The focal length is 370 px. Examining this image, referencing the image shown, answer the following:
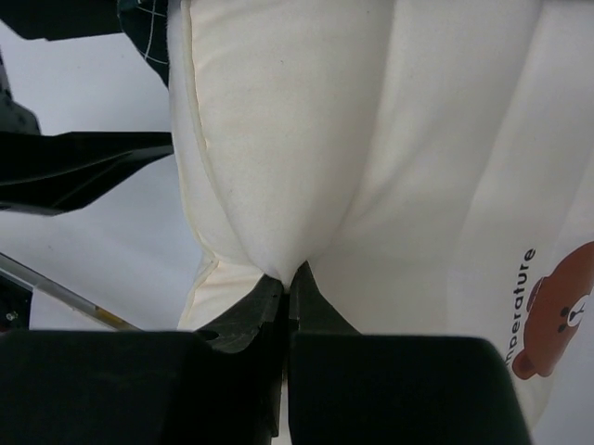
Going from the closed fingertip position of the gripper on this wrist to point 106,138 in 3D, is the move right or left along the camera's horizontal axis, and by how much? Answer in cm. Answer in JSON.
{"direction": "left", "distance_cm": 9.1}

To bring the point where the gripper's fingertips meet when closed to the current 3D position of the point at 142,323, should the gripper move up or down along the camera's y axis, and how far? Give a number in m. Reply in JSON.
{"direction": "down", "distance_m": 0.104}

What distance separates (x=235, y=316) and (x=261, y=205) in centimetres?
5.3

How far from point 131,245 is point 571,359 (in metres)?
0.45

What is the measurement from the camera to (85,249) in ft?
1.38

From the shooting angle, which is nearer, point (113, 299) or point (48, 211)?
point (48, 211)

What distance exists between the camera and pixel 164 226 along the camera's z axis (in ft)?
1.26

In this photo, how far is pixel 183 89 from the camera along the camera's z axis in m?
0.13

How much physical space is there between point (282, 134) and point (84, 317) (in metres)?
0.43

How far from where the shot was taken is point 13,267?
456mm

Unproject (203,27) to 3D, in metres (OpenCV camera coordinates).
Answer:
(-0.037, -0.070, 0.130)

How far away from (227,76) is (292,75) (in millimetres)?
24

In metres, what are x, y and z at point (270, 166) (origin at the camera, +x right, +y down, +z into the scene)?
(-0.013, -0.020, 0.134)

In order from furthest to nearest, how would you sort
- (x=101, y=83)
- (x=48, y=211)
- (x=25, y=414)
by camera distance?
(x=101, y=83) → (x=48, y=211) → (x=25, y=414)

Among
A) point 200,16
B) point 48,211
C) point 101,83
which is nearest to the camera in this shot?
point 200,16

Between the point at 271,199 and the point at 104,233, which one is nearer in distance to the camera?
the point at 271,199

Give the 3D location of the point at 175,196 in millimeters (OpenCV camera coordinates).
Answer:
(-131, -24, 369)

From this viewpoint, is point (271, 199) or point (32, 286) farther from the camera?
point (32, 286)

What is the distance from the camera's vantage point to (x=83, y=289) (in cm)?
43.9

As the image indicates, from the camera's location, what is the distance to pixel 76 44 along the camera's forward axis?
347mm

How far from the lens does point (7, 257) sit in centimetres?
45.6

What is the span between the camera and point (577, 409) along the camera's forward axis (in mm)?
330

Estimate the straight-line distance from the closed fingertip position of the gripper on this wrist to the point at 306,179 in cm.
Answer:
3.7

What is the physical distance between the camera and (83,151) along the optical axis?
168 millimetres

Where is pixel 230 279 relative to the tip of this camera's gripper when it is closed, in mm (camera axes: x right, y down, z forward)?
(-26, 7, 7)

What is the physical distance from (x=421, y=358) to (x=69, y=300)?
0.52 m
